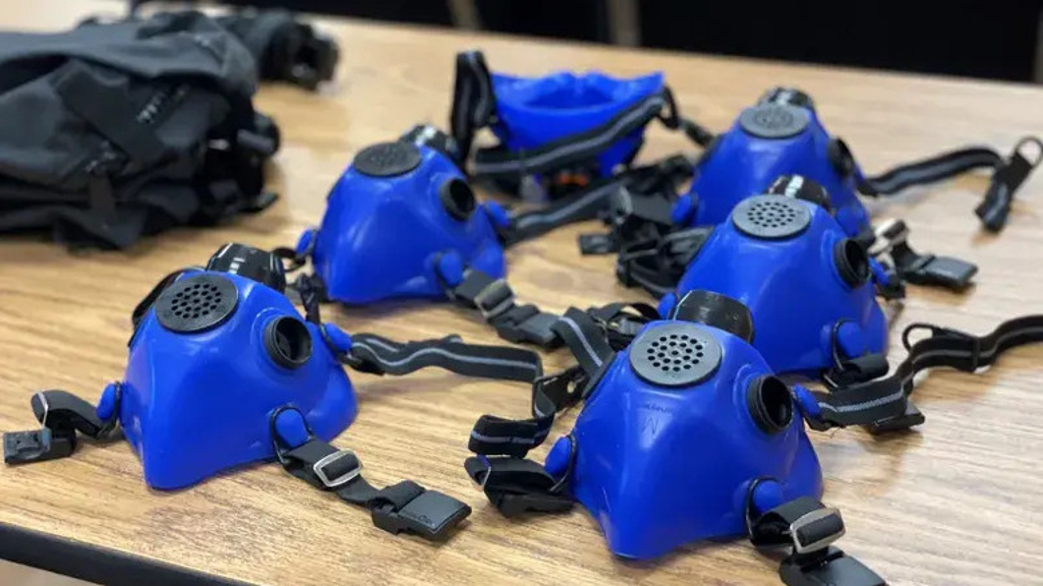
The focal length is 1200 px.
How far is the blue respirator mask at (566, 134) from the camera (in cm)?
120.6
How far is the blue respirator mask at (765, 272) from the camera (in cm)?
89.5
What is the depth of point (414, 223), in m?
1.023
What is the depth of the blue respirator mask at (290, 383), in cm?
85.1
